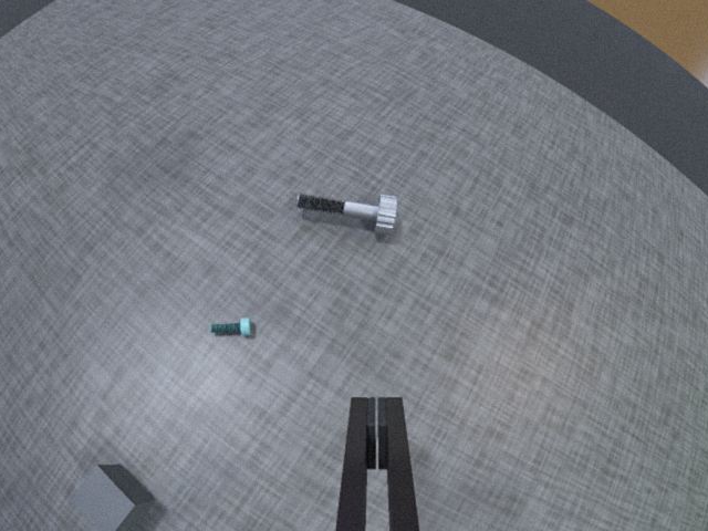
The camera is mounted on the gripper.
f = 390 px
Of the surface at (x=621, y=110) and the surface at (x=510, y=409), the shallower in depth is the surface at (x=510, y=409).
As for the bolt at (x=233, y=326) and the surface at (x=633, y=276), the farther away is the surface at (x=633, y=276).
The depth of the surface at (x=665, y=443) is 19 centimeters.
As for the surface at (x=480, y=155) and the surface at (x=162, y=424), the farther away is the surface at (x=480, y=155).
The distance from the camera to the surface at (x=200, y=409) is 18 centimeters.
